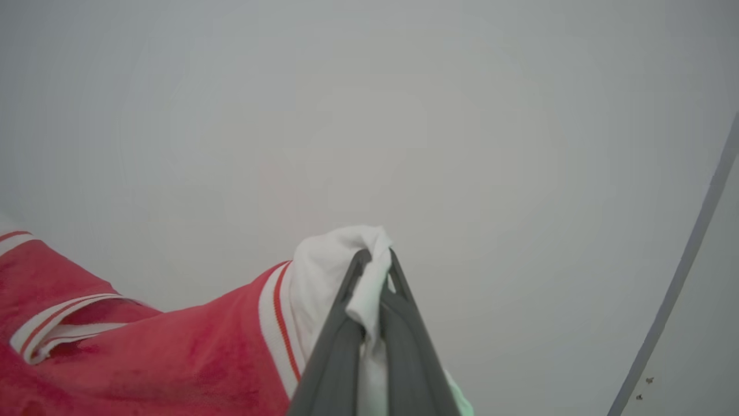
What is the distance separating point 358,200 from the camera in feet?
1.223

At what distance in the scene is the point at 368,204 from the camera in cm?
37.0
